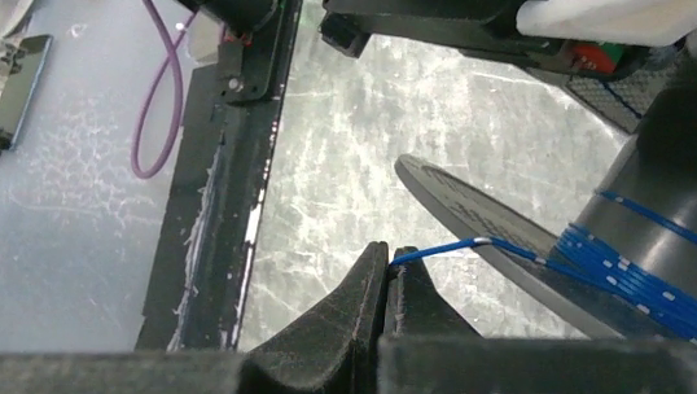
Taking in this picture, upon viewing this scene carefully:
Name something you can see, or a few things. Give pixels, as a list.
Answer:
- thin blue cable [457,246]

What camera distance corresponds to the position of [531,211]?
14.52 inches

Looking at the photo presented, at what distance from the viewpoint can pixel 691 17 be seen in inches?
2.50

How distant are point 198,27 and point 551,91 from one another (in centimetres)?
40.3

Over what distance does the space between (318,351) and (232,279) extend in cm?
43.2

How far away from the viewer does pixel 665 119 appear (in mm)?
154

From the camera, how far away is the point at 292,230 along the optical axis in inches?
18.89

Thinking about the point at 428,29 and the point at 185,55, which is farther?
the point at 185,55

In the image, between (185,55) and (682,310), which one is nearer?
(682,310)

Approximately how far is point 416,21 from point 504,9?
28 millimetres

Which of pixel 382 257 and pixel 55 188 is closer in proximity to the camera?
pixel 382 257

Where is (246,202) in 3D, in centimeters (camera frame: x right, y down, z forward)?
(-8.9, 0.5, 51.7)

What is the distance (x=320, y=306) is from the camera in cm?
10.1

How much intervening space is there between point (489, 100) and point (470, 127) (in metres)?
0.02

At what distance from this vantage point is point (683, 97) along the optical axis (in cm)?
15.0

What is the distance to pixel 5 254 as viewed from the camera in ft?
2.31

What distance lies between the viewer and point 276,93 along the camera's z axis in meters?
0.54

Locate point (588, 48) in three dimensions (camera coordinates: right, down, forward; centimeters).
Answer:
(4.2, -2.6, 9.4)
